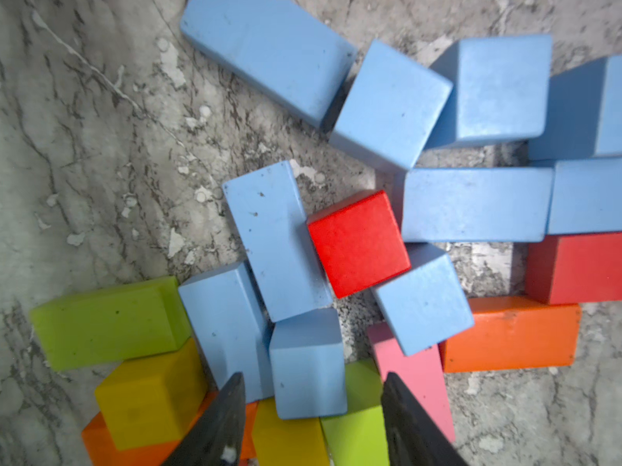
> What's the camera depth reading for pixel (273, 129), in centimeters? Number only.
11.0
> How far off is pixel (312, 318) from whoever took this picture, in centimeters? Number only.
11.7
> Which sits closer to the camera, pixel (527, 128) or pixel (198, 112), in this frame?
pixel (527, 128)
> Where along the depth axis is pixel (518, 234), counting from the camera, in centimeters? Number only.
10.5
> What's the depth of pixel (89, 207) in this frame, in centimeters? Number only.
11.3
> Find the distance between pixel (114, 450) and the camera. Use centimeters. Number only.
11.9
